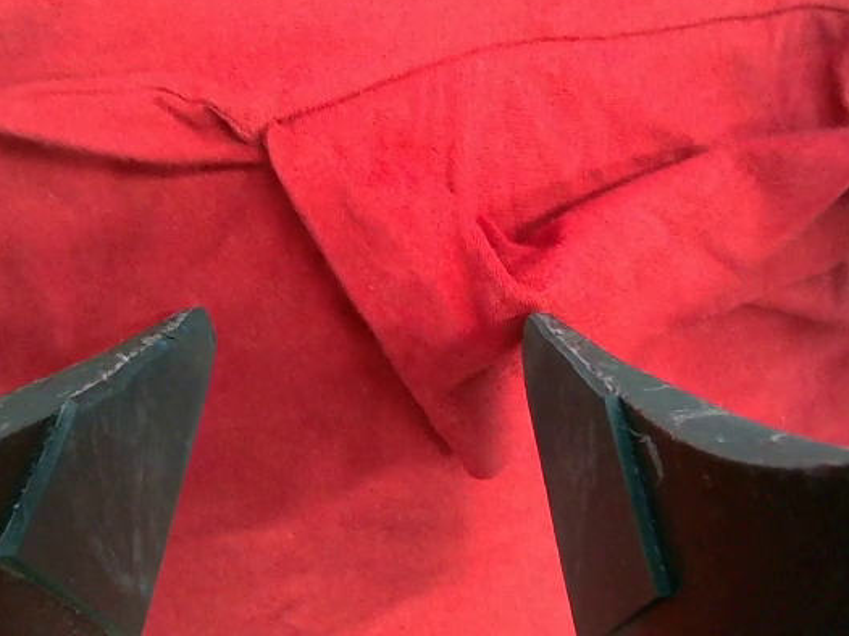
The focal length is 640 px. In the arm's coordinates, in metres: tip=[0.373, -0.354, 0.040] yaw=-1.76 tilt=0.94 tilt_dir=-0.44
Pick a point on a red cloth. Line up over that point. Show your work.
Red cloth: pixel (375, 112)
Spot straight below the gripper: (343, 319)
Error right in the image: about 0.007 m
Error up in the image: about 0.054 m
Image right, in the arm's axes = (cos(yaw), sin(yaw)) = (cos(-1.76), sin(-1.76)) = (-0.188, -0.982)
Image up, in the arm's axes = (-sin(yaw), cos(yaw)) = (0.982, -0.188)
Move = error right * image right + error up * image up = 0.007 * (-0.188, -0.982) + 0.054 * (0.982, -0.188) = (0.052, -0.017) m
New position = tip + move = (0.373, -0.354) + (0.052, -0.017) = (0.425, -0.371) m
Distance to move = sqrt(0.052^2 + (-0.017)^2) = 0.055 m
Already lined up (within 0.02 m)? 0.055 >= 0.02, so no
